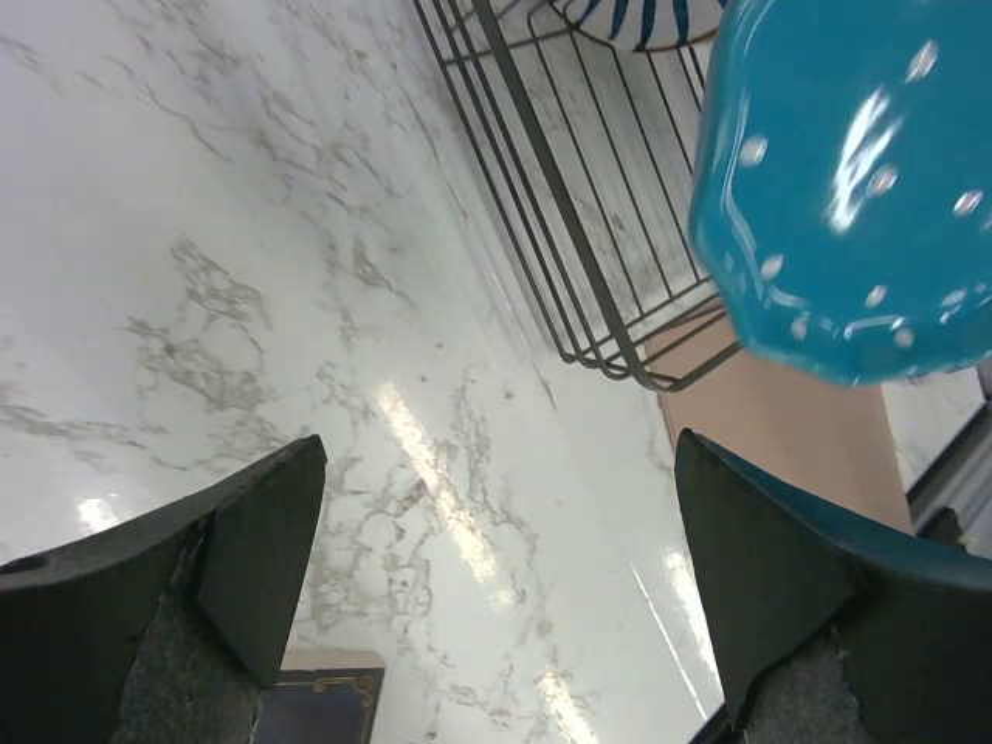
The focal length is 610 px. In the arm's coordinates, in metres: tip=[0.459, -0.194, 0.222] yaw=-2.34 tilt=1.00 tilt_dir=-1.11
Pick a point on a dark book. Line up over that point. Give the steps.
Dark book: pixel (321, 701)
Where the gripper would land: (325, 421)
Gap right in the picture ≈ -0.004 m
Gap up in the picture ≈ -0.147 m
Picture right, in the arm's axes = (cos(yaw), sin(yaw)) = (cos(-2.34), sin(-2.34)) = (-0.696, -0.718)
Picture up, in the arm's axes = (-sin(yaw), cos(yaw)) = (0.718, -0.696)
Move = gap right × picture right + gap up × picture up = -0.004 × (-0.696, -0.718) + (-0.147) × (0.718, -0.696) = (-0.103, 0.105) m
New position = tip + move = (0.459, -0.194) + (-0.103, 0.105) = (0.356, -0.089) m
Distance to move = √((-0.103)² + 0.105²) = 0.147 m
Lined up before moving (within 0.02 m)? 0.147 ≥ 0.02, so no
